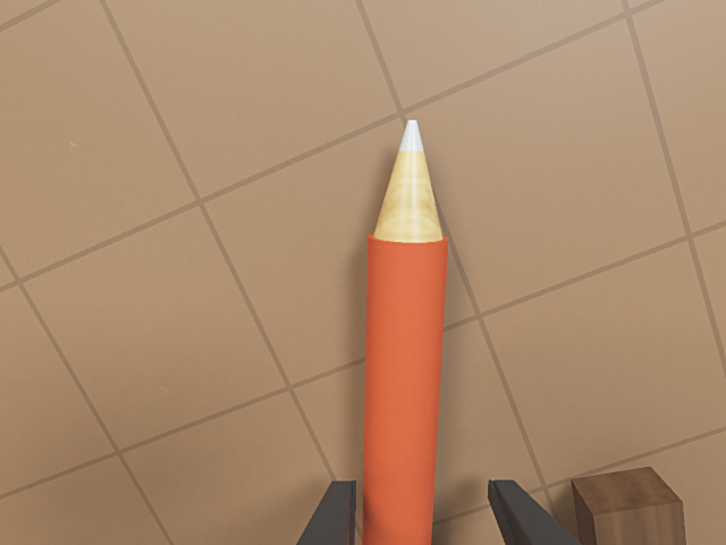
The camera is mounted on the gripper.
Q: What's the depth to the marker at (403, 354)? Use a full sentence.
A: Judging by eye, the marker at (403, 354) is 3.4 inches from the camera.
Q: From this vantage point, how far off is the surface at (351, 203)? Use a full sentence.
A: Measured from the camera, the surface at (351, 203) is 3.8 inches away.
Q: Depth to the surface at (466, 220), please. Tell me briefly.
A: The depth of the surface at (466, 220) is 3.8 inches.
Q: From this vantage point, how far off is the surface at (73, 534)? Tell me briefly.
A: The surface at (73, 534) is at a depth of 4.6 inches.
